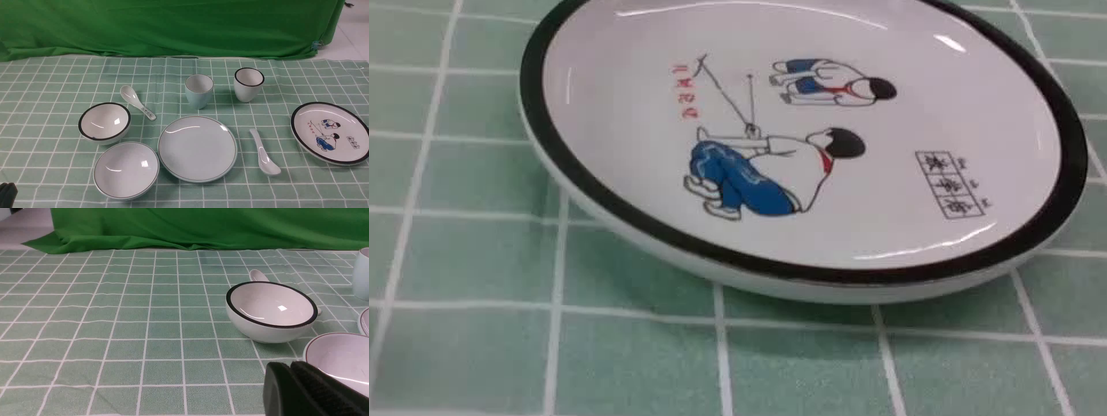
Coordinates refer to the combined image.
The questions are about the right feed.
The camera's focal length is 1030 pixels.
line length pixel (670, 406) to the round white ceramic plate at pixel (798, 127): 133 millimeters
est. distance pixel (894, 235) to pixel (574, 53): 131 millimeters
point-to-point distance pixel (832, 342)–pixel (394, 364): 124 millimeters
